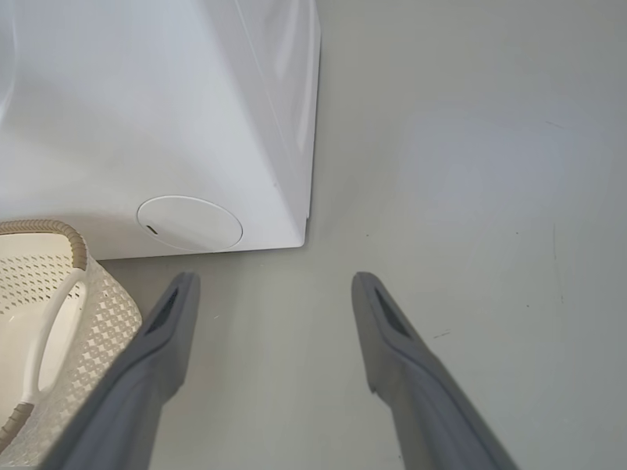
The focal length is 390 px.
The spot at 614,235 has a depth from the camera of 369 millimeters.
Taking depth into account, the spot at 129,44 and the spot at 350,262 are 286 millimeters apart.
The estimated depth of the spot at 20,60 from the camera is 208 millimeters.
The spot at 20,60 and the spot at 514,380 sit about 422 millimeters from each other.
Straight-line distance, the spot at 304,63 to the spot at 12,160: 327 millimeters.
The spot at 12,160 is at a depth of 290 millimeters.
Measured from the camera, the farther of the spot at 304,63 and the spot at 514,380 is the spot at 304,63.
